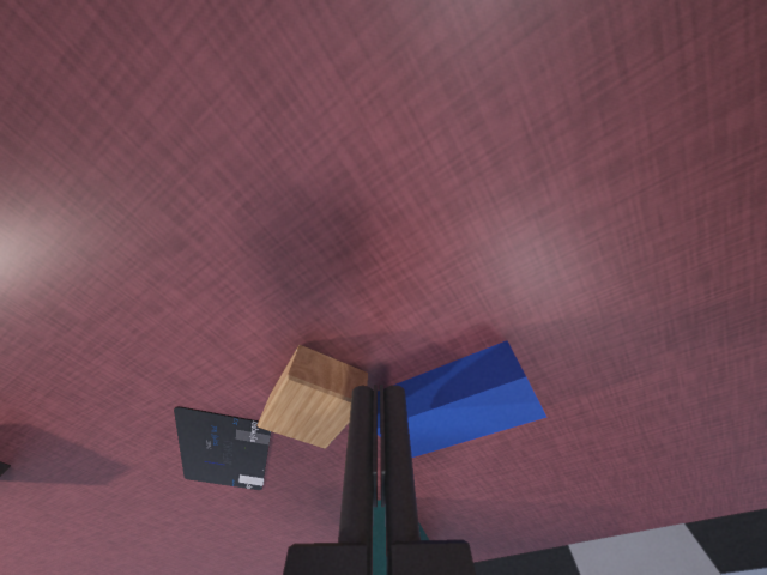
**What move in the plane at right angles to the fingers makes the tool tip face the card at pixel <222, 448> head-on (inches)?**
Left 3.9 inches and down 3.1 inches.

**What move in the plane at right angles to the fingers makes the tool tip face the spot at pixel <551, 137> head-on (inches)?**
Right 2.1 inches and up 3.7 inches.

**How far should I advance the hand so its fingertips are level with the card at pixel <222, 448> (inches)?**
1.1 inches.

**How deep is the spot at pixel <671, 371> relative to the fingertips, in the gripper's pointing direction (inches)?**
0.7 inches.

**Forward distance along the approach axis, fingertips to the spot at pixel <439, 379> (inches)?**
0.6 inches.

